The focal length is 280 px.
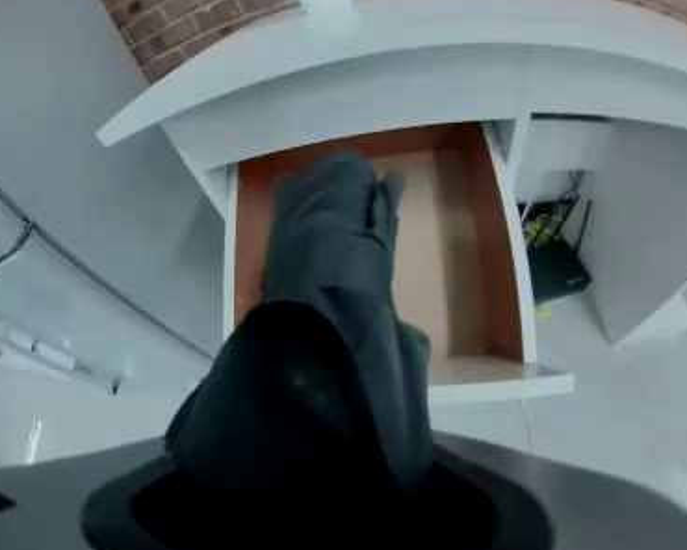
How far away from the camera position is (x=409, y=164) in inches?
14.86

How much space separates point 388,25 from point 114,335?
0.686 m

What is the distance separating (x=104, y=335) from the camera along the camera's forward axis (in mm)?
479

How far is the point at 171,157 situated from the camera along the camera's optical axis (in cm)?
61.5

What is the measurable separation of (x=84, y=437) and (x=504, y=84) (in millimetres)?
1503

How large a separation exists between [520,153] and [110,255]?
0.626 meters

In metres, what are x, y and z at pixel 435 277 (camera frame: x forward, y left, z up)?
(0.346, -0.115, -0.003)

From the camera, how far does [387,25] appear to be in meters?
0.130

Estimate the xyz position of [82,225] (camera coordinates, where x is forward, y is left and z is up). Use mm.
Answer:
(358, 440, 87)

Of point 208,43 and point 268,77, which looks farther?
point 208,43

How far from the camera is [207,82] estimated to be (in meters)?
0.147

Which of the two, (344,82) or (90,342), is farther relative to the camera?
(90,342)

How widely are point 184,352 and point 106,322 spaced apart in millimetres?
209

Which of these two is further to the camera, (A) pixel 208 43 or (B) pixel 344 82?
(A) pixel 208 43

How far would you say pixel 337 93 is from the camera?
0.199 m

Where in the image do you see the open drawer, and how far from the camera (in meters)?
[474, 270], 0.337 meters

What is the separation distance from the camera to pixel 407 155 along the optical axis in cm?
38.0

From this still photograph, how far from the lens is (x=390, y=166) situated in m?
0.382
